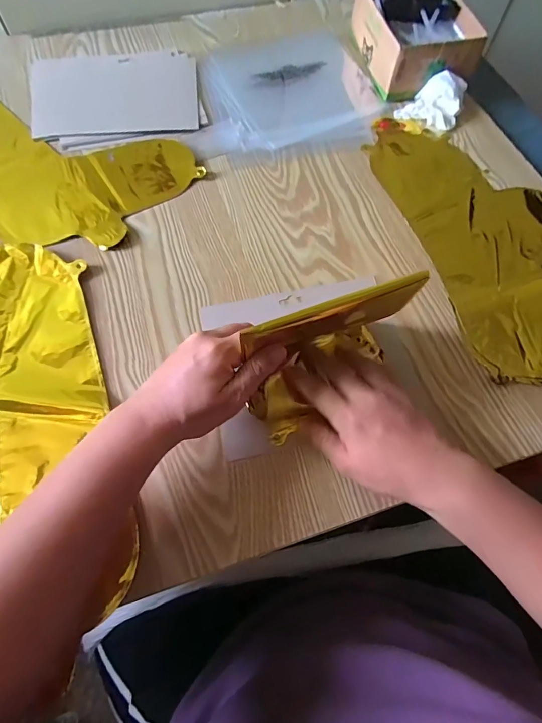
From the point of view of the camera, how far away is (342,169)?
51.7 cm

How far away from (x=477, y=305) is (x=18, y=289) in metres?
0.485

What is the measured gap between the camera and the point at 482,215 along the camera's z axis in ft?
1.573

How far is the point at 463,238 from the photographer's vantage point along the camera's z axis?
1.533 feet

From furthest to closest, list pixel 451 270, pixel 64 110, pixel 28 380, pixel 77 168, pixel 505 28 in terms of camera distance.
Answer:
1. pixel 505 28
2. pixel 64 110
3. pixel 77 168
4. pixel 451 270
5. pixel 28 380

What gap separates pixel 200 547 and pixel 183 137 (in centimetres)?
49.4

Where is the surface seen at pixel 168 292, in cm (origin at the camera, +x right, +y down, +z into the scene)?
(-11.0, -7.4, 43.0)

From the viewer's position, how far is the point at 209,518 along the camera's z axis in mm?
330

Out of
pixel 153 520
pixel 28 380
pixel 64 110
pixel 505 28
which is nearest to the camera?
pixel 153 520

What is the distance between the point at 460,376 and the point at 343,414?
0.152 metres

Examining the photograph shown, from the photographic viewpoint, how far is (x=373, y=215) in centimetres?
48.4

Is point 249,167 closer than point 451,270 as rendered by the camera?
No

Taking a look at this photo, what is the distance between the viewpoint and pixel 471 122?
0.564m

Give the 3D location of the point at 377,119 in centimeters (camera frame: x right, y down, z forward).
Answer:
(15.2, -34.6, 57.2)

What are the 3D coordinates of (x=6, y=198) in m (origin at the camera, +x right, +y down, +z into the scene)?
(-0.318, -0.196, 0.481)

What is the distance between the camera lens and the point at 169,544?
321mm

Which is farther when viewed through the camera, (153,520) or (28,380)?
(28,380)

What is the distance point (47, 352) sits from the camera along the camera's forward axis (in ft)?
1.281

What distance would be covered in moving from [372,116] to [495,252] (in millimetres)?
280

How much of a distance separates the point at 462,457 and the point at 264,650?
283mm

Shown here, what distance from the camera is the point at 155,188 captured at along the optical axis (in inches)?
19.49

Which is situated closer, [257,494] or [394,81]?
[257,494]

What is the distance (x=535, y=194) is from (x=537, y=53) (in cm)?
133.3
